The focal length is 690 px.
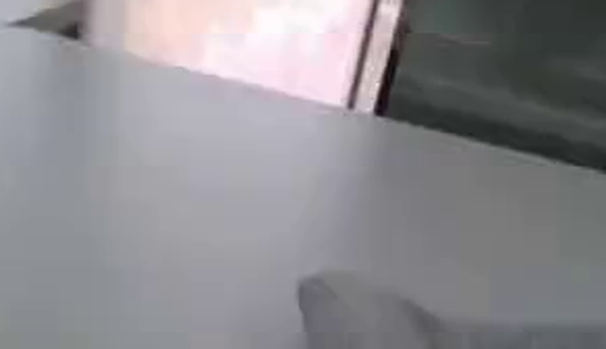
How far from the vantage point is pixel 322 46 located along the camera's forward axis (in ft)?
5.640

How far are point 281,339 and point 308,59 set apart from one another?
151.5cm

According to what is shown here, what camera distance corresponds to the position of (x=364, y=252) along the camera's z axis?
1.130 feet

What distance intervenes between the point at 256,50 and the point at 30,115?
4.452 ft

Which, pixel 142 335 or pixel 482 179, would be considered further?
pixel 482 179

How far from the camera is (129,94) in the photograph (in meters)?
0.494

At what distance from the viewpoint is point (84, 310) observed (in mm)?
248

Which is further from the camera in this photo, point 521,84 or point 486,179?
point 521,84

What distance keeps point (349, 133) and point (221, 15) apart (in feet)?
4.183

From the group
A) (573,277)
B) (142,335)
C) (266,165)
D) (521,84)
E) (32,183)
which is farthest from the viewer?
(521,84)

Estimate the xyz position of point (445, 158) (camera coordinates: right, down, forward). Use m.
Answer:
(0.111, -0.011, 0.531)

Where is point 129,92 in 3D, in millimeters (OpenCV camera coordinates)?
(-119, -55, 499)

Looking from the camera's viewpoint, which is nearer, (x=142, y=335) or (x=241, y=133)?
(x=142, y=335)

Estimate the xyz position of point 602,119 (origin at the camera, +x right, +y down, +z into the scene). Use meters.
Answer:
(0.517, -0.095, 1.159)

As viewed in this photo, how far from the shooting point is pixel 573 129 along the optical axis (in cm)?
113.5

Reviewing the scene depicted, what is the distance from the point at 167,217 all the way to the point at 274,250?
54 millimetres

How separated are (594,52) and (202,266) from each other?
1.391 meters

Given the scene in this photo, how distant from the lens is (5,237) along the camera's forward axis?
0.932 ft

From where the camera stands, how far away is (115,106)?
18.25 inches

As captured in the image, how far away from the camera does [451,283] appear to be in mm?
333

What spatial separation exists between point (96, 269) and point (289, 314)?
0.079m

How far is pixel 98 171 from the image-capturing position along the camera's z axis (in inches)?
14.34

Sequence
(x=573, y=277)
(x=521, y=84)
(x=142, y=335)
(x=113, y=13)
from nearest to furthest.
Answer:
(x=142, y=335) → (x=573, y=277) → (x=521, y=84) → (x=113, y=13)
